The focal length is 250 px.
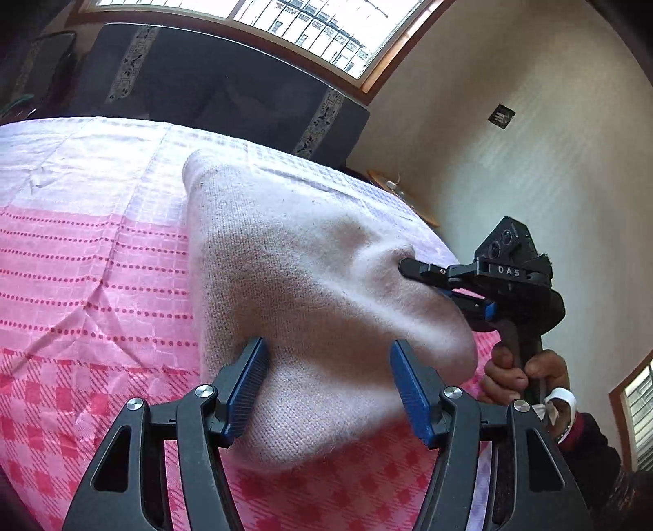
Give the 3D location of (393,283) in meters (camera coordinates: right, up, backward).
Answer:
(0.050, -0.005, -0.186)

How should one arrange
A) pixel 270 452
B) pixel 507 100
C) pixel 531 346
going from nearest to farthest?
pixel 270 452, pixel 531 346, pixel 507 100

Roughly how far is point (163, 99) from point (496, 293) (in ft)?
4.048

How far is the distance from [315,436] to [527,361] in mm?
205

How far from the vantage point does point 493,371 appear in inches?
7.61

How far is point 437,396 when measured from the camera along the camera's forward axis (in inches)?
2.94

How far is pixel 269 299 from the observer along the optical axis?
0.395ft

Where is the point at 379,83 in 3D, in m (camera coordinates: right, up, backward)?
(0.332, 1.223, -1.216)

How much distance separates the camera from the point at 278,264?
127 mm

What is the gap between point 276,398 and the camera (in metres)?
0.101

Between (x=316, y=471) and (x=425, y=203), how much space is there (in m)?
1.849

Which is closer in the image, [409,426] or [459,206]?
[409,426]

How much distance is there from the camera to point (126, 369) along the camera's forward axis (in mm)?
95

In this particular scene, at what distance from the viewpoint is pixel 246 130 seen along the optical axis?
922mm

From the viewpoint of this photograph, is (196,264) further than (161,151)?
No

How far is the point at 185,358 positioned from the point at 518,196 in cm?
178.0

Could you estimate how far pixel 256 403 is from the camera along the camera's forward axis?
95mm

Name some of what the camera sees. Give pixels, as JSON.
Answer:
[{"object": "pink checked bedspread", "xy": [94, 286]}]
